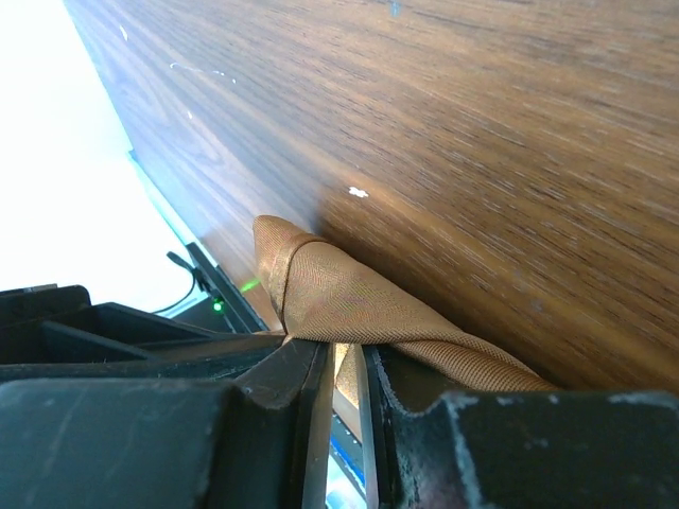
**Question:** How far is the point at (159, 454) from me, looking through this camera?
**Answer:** 3.2cm

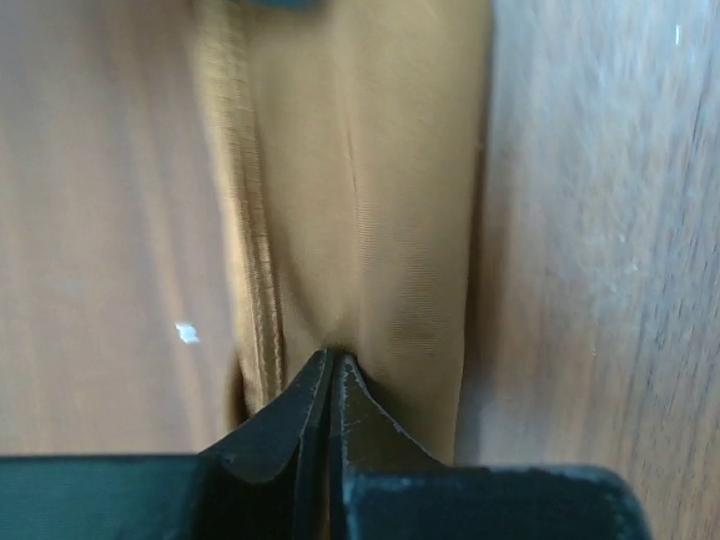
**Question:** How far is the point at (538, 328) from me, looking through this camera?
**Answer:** 13.6cm

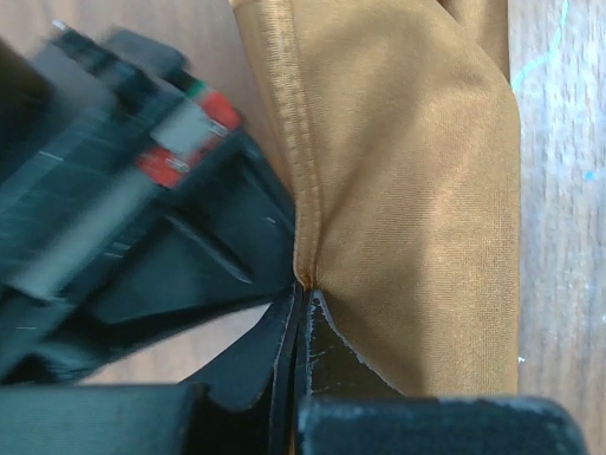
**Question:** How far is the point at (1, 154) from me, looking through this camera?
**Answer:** 7.8cm

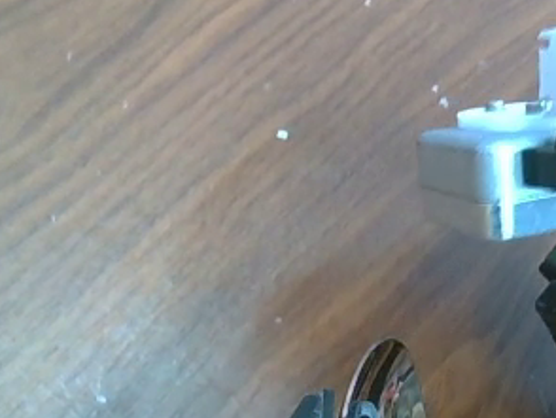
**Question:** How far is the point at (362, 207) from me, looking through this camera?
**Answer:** 26.3cm

